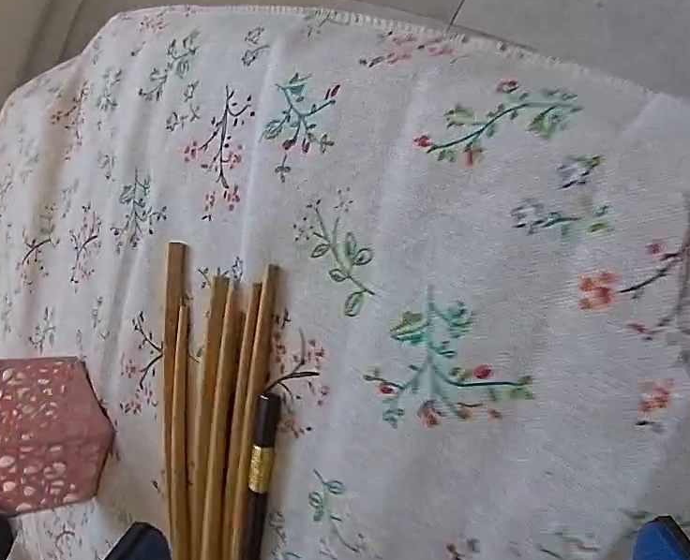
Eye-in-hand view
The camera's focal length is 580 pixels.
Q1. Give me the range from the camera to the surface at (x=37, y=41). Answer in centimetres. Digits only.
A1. 109.2

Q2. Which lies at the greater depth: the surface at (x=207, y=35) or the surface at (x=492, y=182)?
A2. surface at (x=207, y=35)

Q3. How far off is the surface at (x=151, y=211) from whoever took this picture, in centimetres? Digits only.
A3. 29.6

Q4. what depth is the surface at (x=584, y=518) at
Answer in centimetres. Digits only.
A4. 14.1

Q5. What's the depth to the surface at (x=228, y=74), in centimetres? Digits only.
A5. 26.3

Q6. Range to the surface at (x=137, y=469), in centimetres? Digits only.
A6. 29.7

